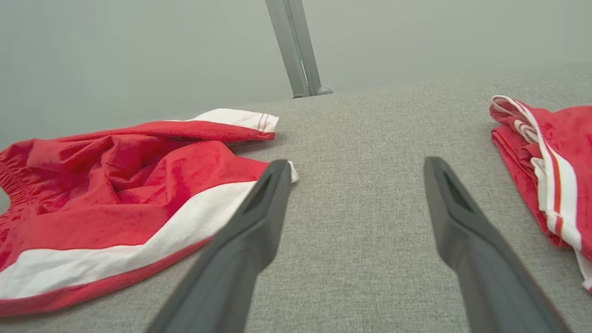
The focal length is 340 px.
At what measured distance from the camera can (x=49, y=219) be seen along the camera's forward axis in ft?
0.953

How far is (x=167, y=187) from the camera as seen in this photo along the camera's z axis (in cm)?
29.6

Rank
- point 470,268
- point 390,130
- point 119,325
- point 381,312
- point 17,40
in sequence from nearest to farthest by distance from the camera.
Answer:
point 470,268
point 381,312
point 119,325
point 390,130
point 17,40

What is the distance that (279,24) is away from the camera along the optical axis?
0.729 metres

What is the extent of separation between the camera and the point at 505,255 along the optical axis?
0.225ft

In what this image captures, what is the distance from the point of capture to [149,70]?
0.856 meters

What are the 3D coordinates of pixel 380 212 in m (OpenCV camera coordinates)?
(0.064, 0.035, 0.248)

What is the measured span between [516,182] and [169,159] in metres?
0.291

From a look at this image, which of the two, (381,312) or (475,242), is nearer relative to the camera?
(475,242)

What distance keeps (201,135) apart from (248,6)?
485 millimetres

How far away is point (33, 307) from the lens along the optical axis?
261 mm

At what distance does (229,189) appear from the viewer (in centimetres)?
27.9

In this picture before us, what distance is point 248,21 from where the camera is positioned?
0.735m

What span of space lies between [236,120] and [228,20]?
1.593 feet

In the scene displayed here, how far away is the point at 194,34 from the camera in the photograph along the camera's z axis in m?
0.777

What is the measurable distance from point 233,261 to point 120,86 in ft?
3.121

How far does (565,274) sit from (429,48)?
63.0 cm

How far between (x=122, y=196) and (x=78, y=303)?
90mm

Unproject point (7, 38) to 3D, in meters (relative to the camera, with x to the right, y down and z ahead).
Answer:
(-0.704, -0.314, 0.881)

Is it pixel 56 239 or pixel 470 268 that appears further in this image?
pixel 56 239

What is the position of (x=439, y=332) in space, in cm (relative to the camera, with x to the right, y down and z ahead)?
(7.7, 8.9, 17.8)

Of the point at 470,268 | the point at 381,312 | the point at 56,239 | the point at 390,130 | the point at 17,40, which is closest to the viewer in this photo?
the point at 470,268

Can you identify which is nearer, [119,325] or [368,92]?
[119,325]
